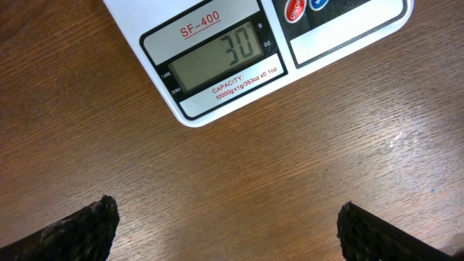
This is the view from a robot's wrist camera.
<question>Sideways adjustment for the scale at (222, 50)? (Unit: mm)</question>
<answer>Left 5 mm</answer>
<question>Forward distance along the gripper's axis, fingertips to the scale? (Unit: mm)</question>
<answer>69 mm</answer>
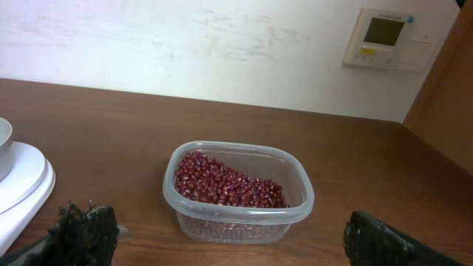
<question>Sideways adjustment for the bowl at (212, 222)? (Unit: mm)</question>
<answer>Left 23 mm</answer>
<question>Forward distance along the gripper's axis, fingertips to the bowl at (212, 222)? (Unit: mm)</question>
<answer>112 mm</answer>
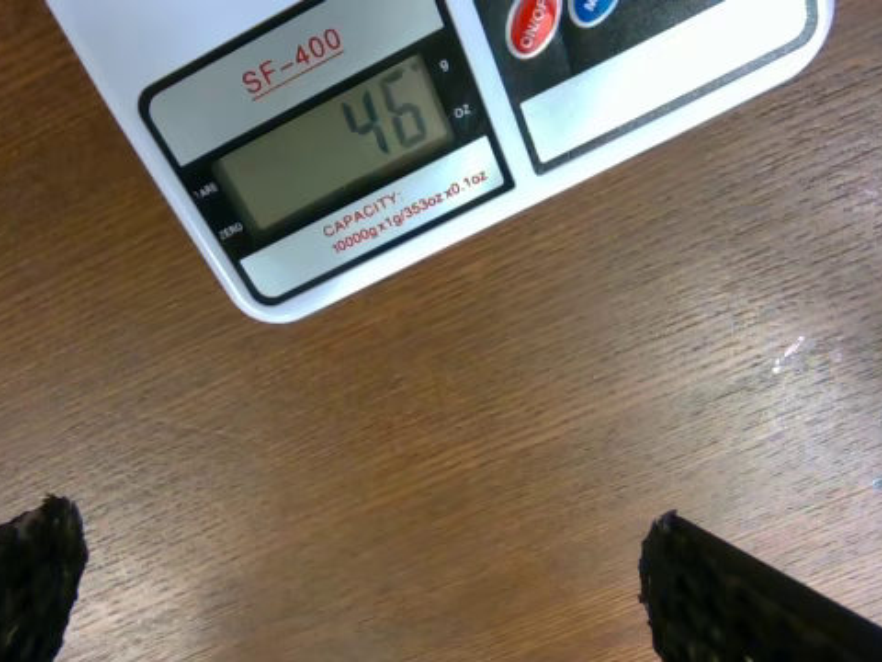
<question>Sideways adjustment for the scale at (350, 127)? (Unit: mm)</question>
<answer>Left 5 mm</answer>
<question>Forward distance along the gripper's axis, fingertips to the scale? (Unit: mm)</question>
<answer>69 mm</answer>
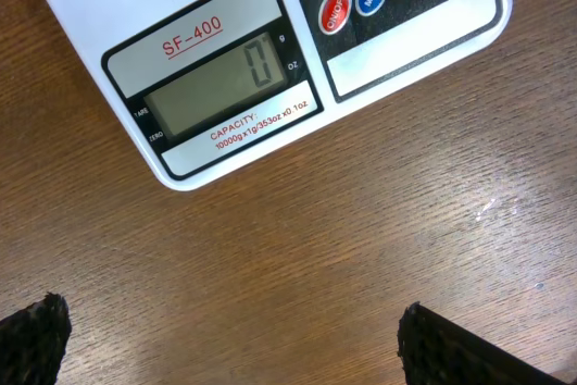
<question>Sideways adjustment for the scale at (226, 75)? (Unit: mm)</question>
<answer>Left 5 mm</answer>
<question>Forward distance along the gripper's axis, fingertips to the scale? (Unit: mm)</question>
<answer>69 mm</answer>
